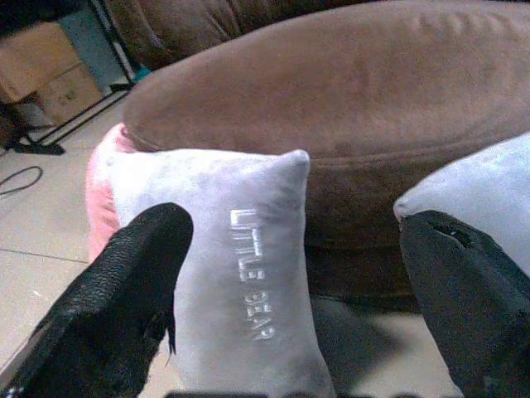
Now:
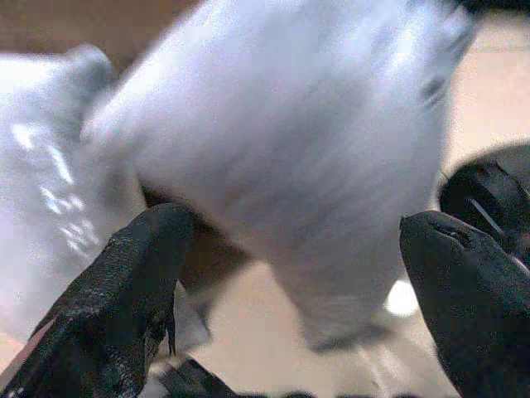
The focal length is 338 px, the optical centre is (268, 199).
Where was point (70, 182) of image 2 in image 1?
[260, 256]
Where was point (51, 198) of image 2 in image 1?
[242, 268]
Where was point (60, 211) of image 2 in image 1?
[246, 280]
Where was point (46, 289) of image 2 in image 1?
[219, 344]
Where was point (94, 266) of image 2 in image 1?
on the gripper
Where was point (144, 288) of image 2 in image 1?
on the gripper
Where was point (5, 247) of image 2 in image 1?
[199, 302]
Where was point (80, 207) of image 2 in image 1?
[262, 279]
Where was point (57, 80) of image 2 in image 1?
[268, 174]
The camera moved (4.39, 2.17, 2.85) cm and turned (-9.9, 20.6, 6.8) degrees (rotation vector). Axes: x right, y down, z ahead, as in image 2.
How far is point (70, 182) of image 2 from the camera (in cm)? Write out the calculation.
Same point in image 1: (260, 256)
Lens distortion: small
With the camera's turn undone = (260, 256) rotated by (9.9, -20.6, -6.8) degrees = (137, 207)
Disparity in x = 137 - 70 = 67 px
Pixels from centre = 137 - 268 = -131 px
Depth = (focal length * move right - pixels from centre * move ahead) / disparity = (338 * 4.39 - (-131) * 2.85) / 67 = (1483.82 - (-373.35)) / 67 = 1857.17 / 67 = 27.7 cm
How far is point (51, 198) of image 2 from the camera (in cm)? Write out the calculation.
Same point in image 1: (242, 268)
Lens distortion: small
With the camera's turn undone = (242, 268) rotated by (9.9, -20.6, -6.8) degrees = (118, 222)
Disparity in x = 118 - 51 = 67 px
Pixels from centre = 118 - 268 = -150 px
Depth = (focal length * move right - pixels from centre * move ahead) / disparity = (338 * 4.39 - (-150) * 2.85) / 67 = (1483.82 - (-427.5)) / 67 = 1911.32 / 67 = 28.5 cm
